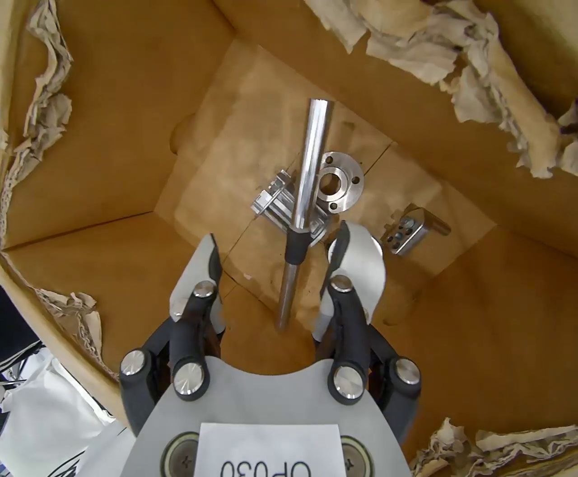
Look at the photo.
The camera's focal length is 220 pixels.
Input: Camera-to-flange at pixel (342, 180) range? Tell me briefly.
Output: Close to 18.7 cm.
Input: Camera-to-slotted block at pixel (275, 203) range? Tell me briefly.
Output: Close to 18.3 cm.
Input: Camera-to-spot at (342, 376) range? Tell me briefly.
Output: Close to 6.0 cm.
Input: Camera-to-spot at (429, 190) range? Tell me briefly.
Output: Close to 18.3 cm.
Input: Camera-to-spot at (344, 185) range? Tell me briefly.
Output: Close to 18.8 cm.
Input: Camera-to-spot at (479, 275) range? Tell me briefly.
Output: Close to 16.3 cm.
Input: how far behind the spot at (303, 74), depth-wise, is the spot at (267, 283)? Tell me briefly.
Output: The spot at (267, 283) sits 6.7 cm further back.
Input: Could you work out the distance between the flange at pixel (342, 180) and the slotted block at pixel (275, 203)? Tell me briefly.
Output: It comes to 6.2 cm.
